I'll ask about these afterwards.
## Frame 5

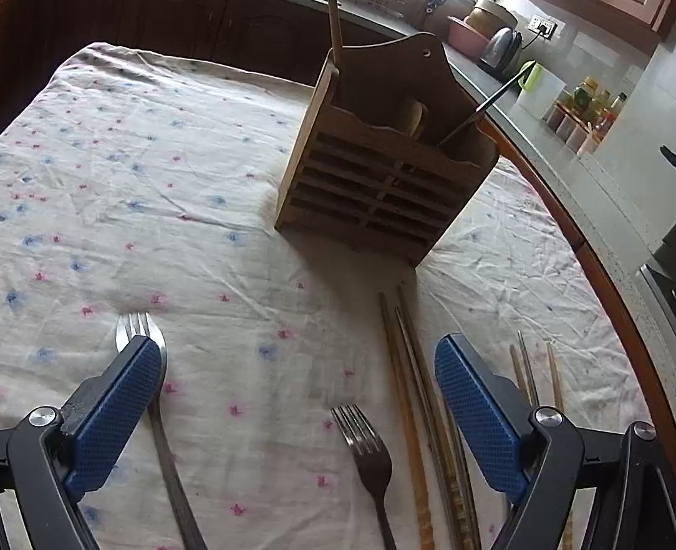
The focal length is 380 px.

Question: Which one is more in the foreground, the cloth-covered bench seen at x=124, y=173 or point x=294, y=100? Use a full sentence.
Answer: Comparing the cloth-covered bench seen at x=124, y=173 and point x=294, y=100, the smaller distance from the camera belongs to the cloth-covered bench seen at x=124, y=173.

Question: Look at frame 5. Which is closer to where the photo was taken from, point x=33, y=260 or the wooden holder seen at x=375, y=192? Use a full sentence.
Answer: Between the wooden holder seen at x=375, y=192 and point x=33, y=260, the nearer to the camera turns out to be point x=33, y=260.

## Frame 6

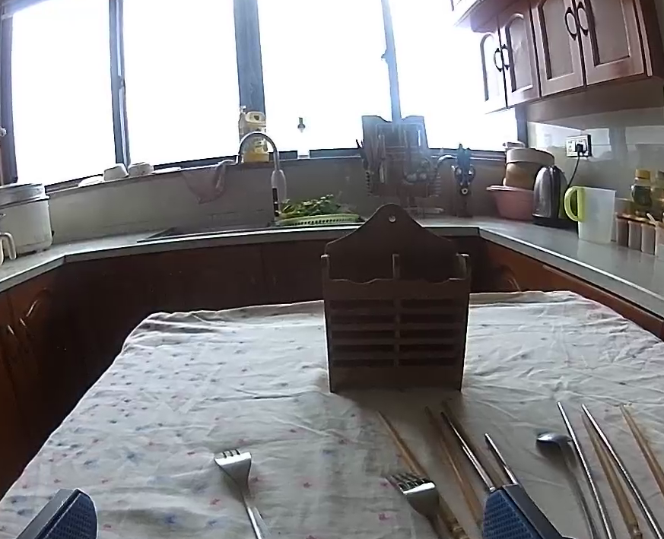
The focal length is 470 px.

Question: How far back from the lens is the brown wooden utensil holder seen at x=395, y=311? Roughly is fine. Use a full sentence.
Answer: From where the picture was taken, the brown wooden utensil holder seen at x=395, y=311 is about 46cm away.

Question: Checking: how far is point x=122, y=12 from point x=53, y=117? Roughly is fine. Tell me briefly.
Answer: The distance from point x=122, y=12 to point x=53, y=117 is 66cm.

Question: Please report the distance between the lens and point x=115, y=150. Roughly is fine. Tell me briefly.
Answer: The camera sees point x=115, y=150 at a depth of 213cm.

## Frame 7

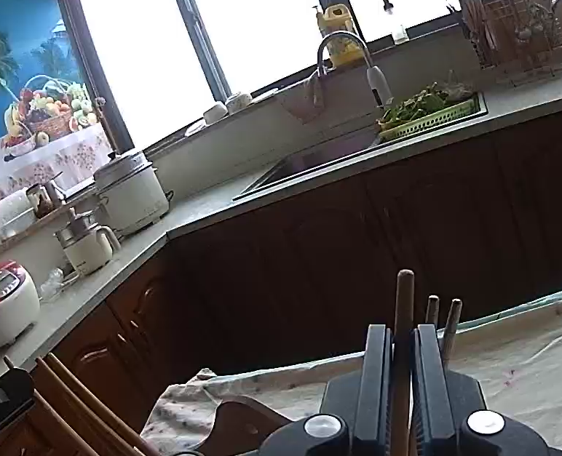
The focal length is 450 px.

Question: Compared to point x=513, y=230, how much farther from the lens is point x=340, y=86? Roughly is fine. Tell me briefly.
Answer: Point x=340, y=86 is farther from the camera than point x=513, y=230 by 54cm.

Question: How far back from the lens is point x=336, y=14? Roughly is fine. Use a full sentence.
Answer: From where the picture was taken, point x=336, y=14 is about 160cm away.

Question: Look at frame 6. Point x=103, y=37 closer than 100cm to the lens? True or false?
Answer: false

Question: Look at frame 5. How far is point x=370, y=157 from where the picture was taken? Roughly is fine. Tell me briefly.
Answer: Along the camera's viewing axis, point x=370, y=157 is 27cm out.

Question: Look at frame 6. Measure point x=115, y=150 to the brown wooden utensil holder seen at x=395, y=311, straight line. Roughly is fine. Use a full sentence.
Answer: Measured point to point, point x=115, y=150 and the brown wooden utensil holder seen at x=395, y=311 are 211cm apart.

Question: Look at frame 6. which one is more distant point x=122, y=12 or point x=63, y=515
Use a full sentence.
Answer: Of point x=122, y=12 and point x=63, y=515, the camera is farther from point x=122, y=12.

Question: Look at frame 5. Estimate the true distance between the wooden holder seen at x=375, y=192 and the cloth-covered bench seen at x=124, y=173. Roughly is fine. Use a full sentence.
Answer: The segment joining the wooden holder seen at x=375, y=192 and the cloth-covered bench seen at x=124, y=173 has a length of 21cm.

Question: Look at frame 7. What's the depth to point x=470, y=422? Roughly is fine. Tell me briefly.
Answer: The range from the camera to point x=470, y=422 is 7cm.

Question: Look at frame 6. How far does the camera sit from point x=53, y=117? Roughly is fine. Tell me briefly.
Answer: From the lens, point x=53, y=117 is about 207cm away.

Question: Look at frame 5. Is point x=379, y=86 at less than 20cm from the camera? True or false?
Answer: false

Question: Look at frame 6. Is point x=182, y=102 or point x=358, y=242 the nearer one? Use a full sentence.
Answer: Checking point x=182, y=102 against point x=358, y=242, the one with less depth is point x=358, y=242.

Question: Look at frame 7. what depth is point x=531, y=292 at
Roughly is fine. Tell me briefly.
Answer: Along the camera's viewing axis, point x=531, y=292 is 113cm out.

